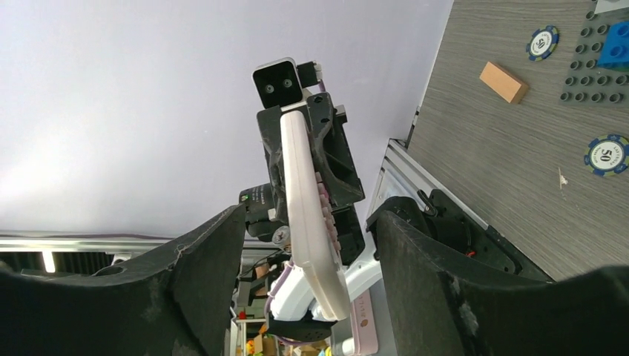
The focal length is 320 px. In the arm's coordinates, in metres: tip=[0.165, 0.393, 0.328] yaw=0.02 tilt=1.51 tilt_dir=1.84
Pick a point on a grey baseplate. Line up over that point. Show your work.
Grey baseplate: at (595, 85)
Spot straight below the gripper: (309, 215)
Error right in the picture ~ -0.030 m, after correcting for the viewing angle (in raw pixels, the point is right of the landing spot)
Error up in the picture ~ 0.168 m
Picture right, in the arm's axes = (cos(yaw), sin(yaw)) = (cos(0.02), sin(0.02)) = (1.000, 0.020)
Picture up, in the arm's axes = (-sin(yaw), cos(yaw)) = (-0.020, 1.000)
Move = error right * picture right + error up * picture up = -0.030 * (1.000, 0.020) + 0.168 * (-0.020, 1.000) = (-0.033, 0.167) m
Target = tip + move = (0.165, 0.393) + (-0.033, 0.167) = (0.132, 0.560) m
Distance to move = sqrt((-0.033)**2 + 0.167**2) = 0.170 m
Lined up before moving (within 0.02 m)? 0.170 >= 0.02, so no
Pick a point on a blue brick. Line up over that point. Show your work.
Blue brick: at (614, 55)
Spot straight below the gripper: (309, 215)
Error right in the picture ~ 0.011 m
Error up in the picture ~ 0.156 m
Picture right, in the arm's axes = (cos(yaw), sin(yaw)) = (cos(0.02), sin(0.02)) = (1.000, 0.020)
Picture up, in the arm's axes = (-sin(yaw), cos(yaw)) = (-0.020, 1.000)
Move = error right * picture right + error up * picture up = 0.011 * (1.000, 0.020) + 0.156 * (-0.020, 1.000) = (0.008, 0.156) m
Target = tip + move = (0.165, 0.393) + (0.008, 0.156) = (0.173, 0.549) m
Distance to move = sqrt(0.008**2 + 0.156**2) = 0.156 m
Lined up before moving (within 0.02 m)? 0.156 >= 0.02, so no
